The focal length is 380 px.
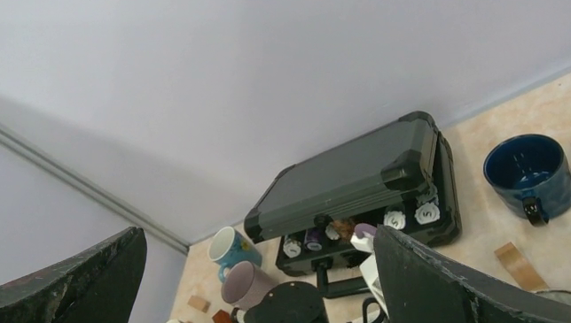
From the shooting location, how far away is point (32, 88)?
0.802 m

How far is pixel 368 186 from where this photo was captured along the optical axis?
0.542m

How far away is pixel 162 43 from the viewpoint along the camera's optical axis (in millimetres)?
701

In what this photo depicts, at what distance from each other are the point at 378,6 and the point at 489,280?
1.972 feet

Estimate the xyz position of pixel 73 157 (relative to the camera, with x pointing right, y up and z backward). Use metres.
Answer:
(-0.533, 0.009, -0.937)

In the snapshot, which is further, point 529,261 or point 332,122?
point 332,122

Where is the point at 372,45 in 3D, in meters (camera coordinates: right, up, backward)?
(0.147, 0.196, -0.665)

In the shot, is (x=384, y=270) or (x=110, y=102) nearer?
(x=384, y=270)

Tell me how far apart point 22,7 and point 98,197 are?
0.487 meters

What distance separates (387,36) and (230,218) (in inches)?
24.20

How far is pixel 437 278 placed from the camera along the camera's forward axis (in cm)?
9.5

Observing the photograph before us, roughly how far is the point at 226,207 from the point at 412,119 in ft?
1.789

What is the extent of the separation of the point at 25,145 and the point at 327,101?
0.738 meters

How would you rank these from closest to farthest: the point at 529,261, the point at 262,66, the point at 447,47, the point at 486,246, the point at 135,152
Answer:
1. the point at 529,261
2. the point at 486,246
3. the point at 447,47
4. the point at 262,66
5. the point at 135,152

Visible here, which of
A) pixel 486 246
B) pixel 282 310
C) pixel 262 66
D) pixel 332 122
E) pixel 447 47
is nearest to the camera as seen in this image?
pixel 282 310

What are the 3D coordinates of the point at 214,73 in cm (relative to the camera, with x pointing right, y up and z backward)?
(-13.6, 16.8, -73.2)

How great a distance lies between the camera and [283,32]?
2.180 ft

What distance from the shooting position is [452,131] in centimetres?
72.2

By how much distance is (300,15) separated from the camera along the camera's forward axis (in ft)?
2.103

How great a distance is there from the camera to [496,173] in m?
0.530

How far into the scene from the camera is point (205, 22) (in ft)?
2.189

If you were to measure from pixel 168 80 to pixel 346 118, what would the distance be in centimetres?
36.0

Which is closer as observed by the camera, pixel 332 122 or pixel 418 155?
pixel 418 155
